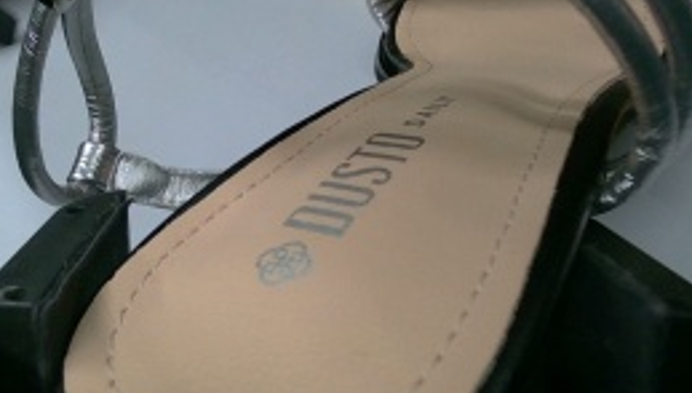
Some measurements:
What's the camera's distance to the spot at (557, 217)? (in mm) Answer in JSON.
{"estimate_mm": 82}

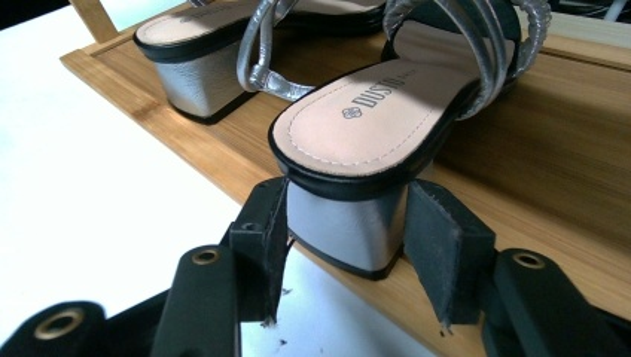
What's the camera's distance to the spot at (30, 145)? (in mm) Answer in JSON.
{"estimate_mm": 225}

